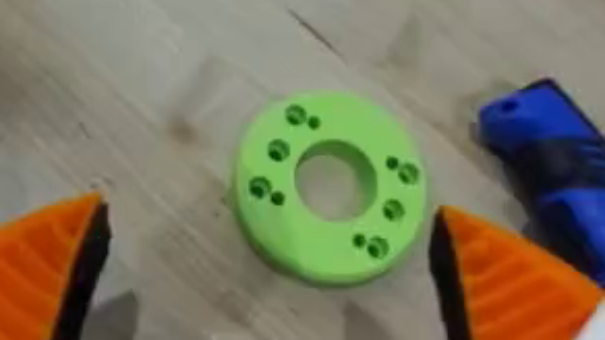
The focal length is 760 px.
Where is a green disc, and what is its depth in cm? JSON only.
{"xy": [336, 251], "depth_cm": 32.4}
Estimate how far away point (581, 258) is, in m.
0.344
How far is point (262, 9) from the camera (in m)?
0.373
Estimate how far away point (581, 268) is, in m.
0.346
